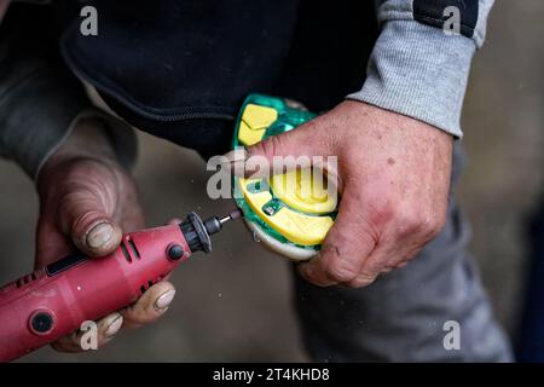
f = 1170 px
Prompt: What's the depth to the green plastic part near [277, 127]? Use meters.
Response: Its depth is about 0.831 meters.

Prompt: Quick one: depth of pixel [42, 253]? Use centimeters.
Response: Approximately 87.5 centimeters.

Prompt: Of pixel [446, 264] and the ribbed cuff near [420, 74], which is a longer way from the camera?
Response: Pixel [446, 264] is the farther one.

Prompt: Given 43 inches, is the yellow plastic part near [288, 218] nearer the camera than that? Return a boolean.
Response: true

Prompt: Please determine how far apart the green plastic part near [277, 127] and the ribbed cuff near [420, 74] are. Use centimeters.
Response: Roughly 11.0 centimeters in a straight line.

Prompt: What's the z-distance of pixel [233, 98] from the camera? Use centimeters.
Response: 85.5 centimeters or so.

